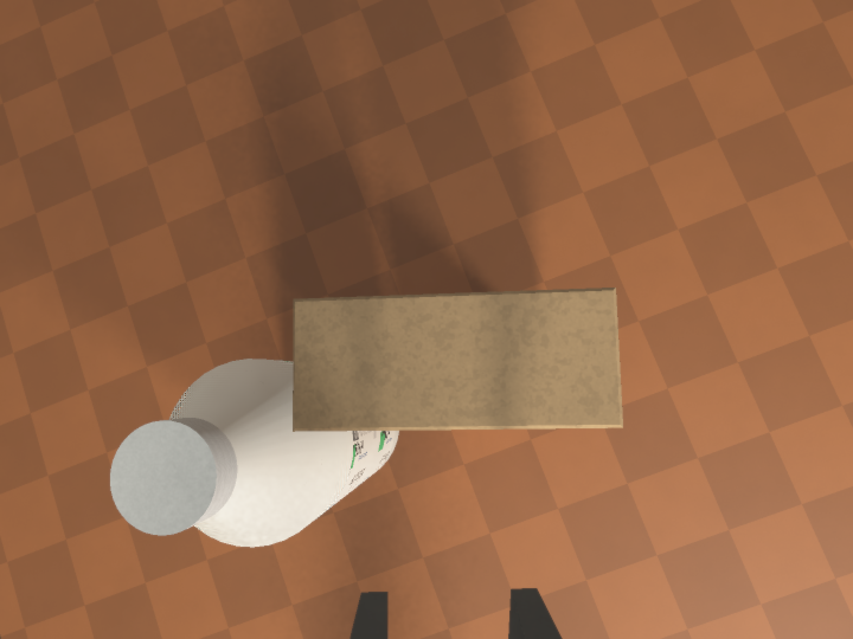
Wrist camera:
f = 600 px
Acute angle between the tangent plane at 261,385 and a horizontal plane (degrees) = 62
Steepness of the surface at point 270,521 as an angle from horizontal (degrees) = 62
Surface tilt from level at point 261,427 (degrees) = 62
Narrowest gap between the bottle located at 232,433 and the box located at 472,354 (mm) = 9
